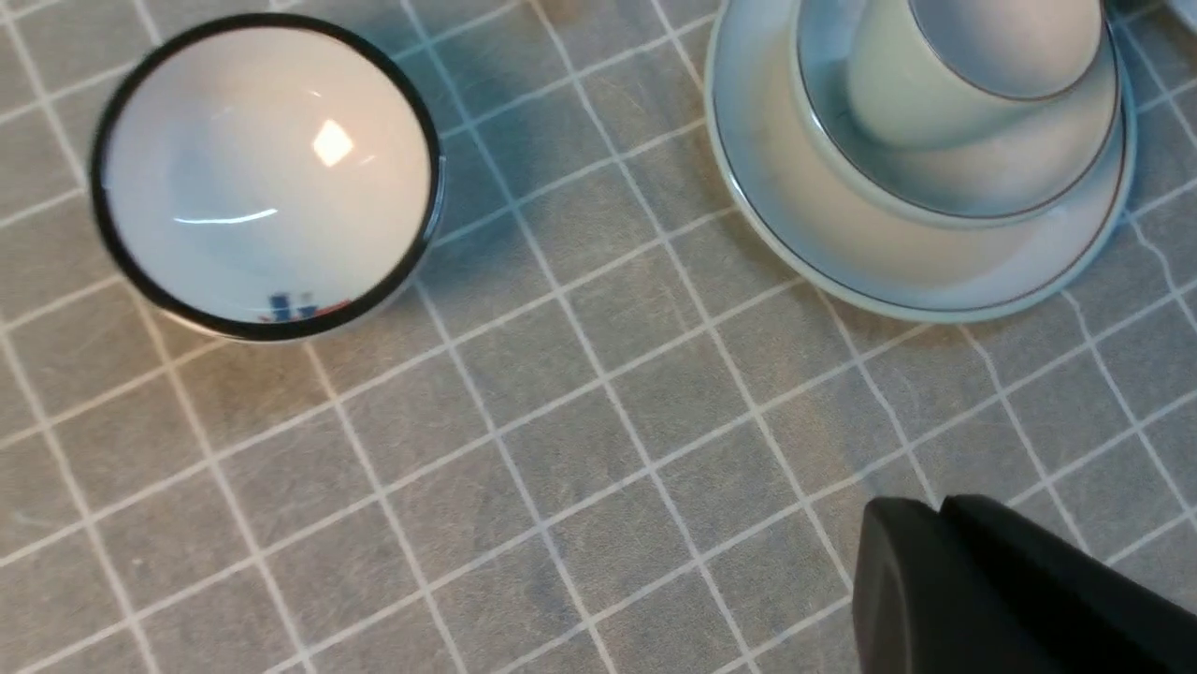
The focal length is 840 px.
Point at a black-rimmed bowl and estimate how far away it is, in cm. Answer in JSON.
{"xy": [267, 168], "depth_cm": 30.7}
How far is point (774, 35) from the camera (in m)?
0.348
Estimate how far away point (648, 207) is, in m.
0.346
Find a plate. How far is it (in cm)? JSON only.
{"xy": [794, 244], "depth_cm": 33.4}
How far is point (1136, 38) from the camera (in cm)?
38.8
